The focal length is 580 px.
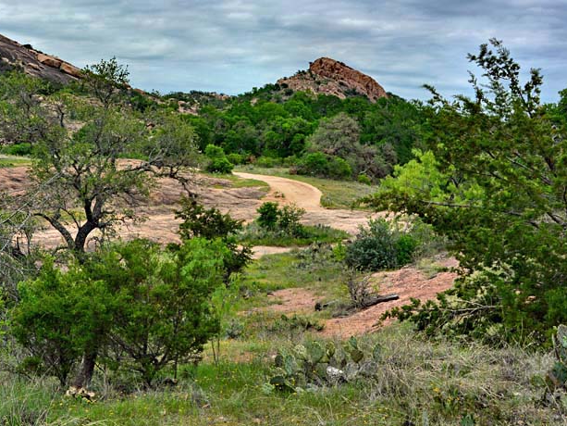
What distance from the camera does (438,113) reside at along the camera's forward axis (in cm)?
751

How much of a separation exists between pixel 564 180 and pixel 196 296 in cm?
395

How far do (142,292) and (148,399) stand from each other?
47.8 inches

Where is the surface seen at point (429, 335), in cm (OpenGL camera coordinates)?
(184, -154, -734)

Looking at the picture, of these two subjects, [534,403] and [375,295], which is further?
[375,295]

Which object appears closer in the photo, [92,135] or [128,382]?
[128,382]

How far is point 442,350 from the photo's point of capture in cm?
575

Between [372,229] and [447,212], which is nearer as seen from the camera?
[447,212]

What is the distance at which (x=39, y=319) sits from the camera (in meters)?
5.63

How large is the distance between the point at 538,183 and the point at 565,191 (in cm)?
75

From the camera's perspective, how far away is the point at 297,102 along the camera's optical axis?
71929mm

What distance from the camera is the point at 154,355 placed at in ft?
19.3

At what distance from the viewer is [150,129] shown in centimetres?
1682

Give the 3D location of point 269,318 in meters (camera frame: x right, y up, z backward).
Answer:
(-0.29, -2.19, -12.19)

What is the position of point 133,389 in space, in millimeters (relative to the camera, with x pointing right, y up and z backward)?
(-1468, -1726, -5735)

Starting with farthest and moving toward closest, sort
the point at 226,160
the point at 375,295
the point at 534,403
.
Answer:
the point at 226,160
the point at 375,295
the point at 534,403

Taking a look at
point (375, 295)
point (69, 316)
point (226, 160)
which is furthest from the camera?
point (226, 160)

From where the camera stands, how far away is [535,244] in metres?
6.29

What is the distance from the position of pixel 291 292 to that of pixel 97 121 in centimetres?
669

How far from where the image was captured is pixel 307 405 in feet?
16.4

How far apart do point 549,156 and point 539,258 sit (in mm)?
1229

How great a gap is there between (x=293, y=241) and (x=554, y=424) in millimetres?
19322

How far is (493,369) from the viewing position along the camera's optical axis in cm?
505
